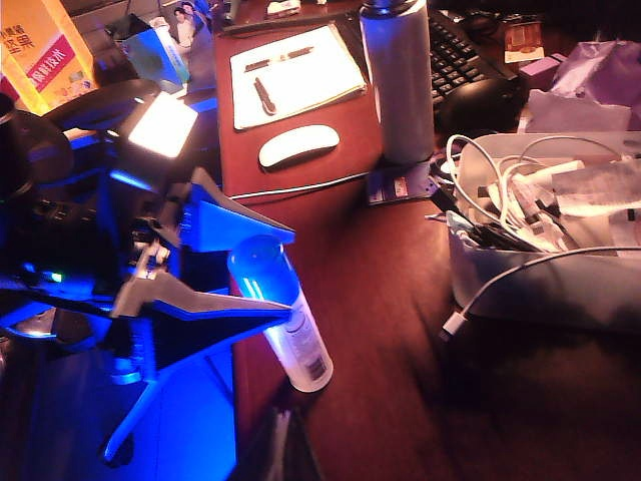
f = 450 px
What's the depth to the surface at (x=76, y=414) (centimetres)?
131.9 cm.
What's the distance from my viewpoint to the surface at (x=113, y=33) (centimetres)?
125.5 cm.
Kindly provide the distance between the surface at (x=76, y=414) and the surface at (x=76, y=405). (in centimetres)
3.2 cm.
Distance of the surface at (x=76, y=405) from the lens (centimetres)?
134.2 cm.
